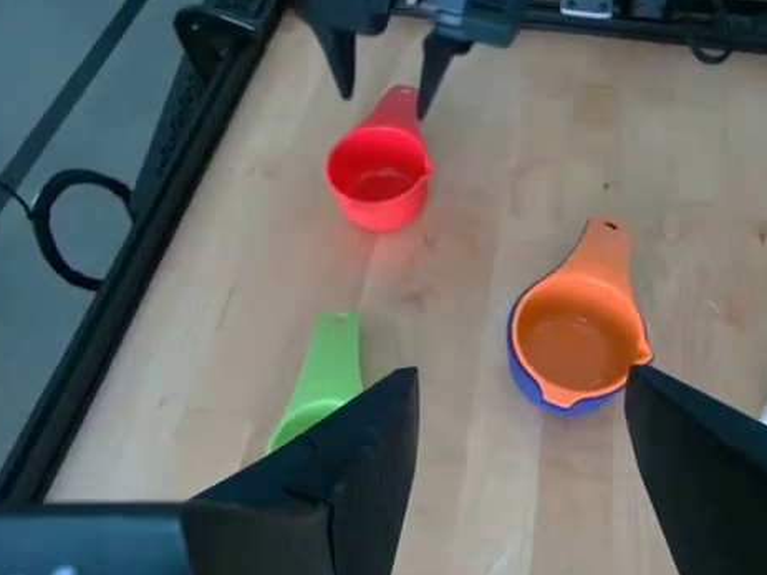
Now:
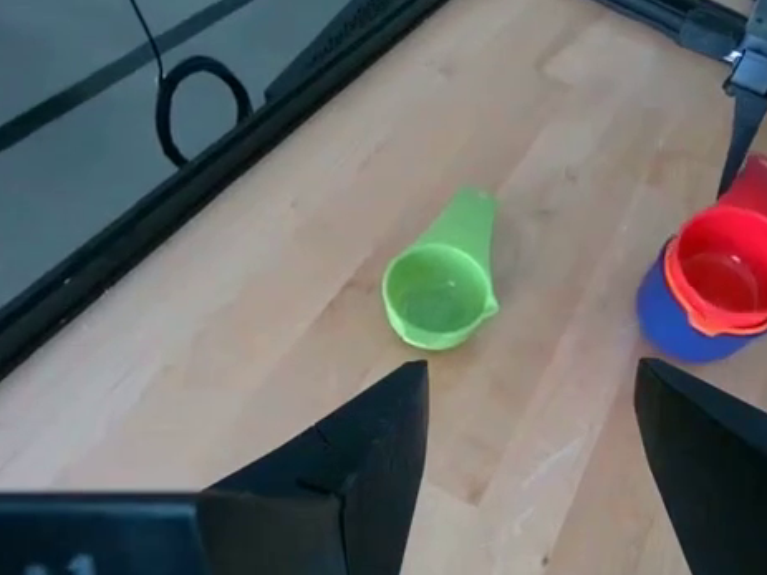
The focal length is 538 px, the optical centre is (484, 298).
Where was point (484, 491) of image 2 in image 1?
out of view
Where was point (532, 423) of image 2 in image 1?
[466, 539]
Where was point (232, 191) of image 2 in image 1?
[94, 415]
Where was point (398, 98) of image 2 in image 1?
[229, 229]
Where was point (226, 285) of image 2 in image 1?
hidden
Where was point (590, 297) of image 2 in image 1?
[486, 374]
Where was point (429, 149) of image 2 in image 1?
[279, 276]
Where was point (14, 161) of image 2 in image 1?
out of view
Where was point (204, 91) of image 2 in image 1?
[84, 202]
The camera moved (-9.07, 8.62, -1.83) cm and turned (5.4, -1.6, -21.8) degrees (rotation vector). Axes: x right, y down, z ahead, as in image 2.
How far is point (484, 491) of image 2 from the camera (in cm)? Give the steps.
In image 1: out of view, so can't triangulate
Estimated depth ≈ 30.2 cm
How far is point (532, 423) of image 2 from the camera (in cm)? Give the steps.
In image 1: (466, 539)
Lens distortion: small
With the camera's turn undone = (466, 539) rotated by (-5.4, 1.6, 21.8) degrees = (378, 578)
Disparity in y = 578 - 423 = 155 px
Pixels from centre = 578 - 298 = 280 px
Depth = (focal length * move down - pixels from centre * move ahead) / disparity = (538 * 8.62 - 280 * (-1.83)) / 155 = (4637.56 - (-512.4)) / 155 = 5149.96 / 155 = 33.2 cm
